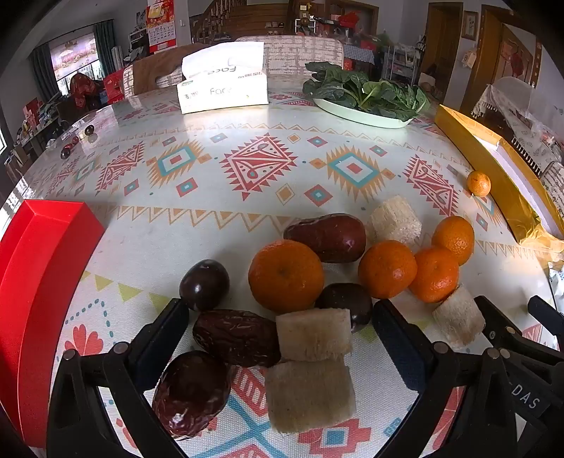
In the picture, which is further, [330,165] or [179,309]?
[330,165]

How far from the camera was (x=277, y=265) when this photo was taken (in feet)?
0.312

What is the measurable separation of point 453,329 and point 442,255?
0.044 metres

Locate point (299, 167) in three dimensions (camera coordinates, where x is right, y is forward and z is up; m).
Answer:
(0.016, 0.189, 0.063)

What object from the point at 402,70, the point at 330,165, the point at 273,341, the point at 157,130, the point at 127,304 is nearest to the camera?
the point at 273,341

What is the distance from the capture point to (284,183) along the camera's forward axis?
0.176 m

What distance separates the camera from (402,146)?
0.227 metres

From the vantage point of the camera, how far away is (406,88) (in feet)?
0.764

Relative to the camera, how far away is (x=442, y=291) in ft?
0.306

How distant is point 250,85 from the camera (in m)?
0.257

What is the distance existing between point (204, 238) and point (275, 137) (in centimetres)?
14.5

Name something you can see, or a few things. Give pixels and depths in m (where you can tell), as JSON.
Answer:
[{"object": "red box", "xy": [39, 282]}, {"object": "big mandarin", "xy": [286, 275], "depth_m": 0.093}, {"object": "dark round fruit", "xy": [204, 285], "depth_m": 0.099}, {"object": "wrinkled red date", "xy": [236, 336], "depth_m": 0.083}]

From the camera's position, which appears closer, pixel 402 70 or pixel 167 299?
pixel 167 299

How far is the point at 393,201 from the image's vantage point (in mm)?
122

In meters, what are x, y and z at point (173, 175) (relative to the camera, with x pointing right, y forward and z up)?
(-0.104, 0.186, 0.060)

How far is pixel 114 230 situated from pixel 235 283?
0.124 m

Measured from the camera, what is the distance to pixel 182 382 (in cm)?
6.8

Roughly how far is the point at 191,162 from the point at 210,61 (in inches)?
8.09
